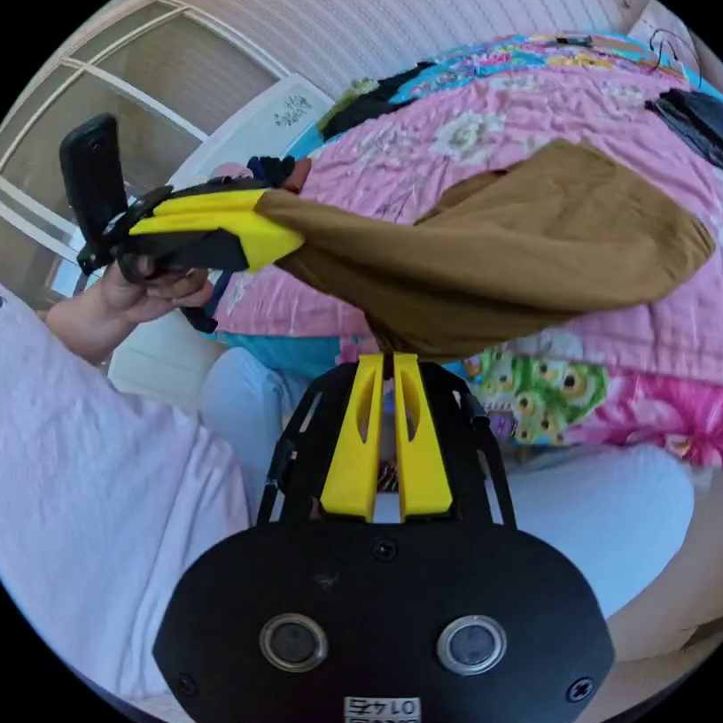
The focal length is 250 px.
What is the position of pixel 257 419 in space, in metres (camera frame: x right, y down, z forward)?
(-0.245, 0.136, 0.548)

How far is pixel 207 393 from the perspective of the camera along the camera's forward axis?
0.59m

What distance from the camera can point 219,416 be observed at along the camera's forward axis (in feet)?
1.71

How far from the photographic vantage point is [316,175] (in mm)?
787

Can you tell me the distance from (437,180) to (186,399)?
194.6cm

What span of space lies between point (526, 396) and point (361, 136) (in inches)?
40.92

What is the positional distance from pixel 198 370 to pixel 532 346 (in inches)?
76.21

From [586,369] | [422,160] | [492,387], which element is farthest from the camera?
[422,160]

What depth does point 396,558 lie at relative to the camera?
0.04 meters

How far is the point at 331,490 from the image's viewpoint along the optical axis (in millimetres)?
64

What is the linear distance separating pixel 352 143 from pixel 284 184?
0.30 metres

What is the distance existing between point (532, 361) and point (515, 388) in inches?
1.52

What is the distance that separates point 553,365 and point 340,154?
0.98 metres

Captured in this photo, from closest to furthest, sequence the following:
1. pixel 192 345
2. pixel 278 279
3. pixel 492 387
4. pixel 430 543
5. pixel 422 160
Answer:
pixel 430 543 < pixel 492 387 < pixel 422 160 < pixel 278 279 < pixel 192 345

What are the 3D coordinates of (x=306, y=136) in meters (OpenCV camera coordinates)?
(-0.460, -1.685, 1.391)

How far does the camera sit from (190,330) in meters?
1.50

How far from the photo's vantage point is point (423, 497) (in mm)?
60

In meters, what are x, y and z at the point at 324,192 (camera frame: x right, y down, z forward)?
(-0.125, -0.526, 0.669)

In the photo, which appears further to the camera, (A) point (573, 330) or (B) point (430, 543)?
(A) point (573, 330)

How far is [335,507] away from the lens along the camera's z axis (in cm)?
6.0

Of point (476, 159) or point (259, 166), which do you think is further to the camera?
point (259, 166)

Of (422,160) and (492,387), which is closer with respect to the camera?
(492,387)

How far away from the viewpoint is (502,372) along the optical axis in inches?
9.86
